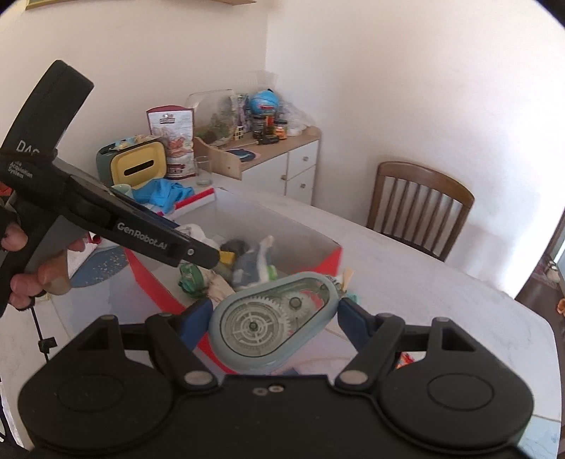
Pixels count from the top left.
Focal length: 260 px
The estimated depth of the surface at (268, 48) from the camera is 108.6 centimeters.
The estimated depth of the surface at (274, 46) from the camera is 106.3 centimeters.
The estimated depth of the surface at (344, 83) from the camera is 100.8 centimeters.
The estimated depth of the surface at (307, 361) from the camera is 33.0 centimeters.
The estimated depth of the surface at (461, 170) from the camera is 90.5 centimeters.
The estimated depth of the surface at (260, 40) from the camera is 103.2 centimeters.
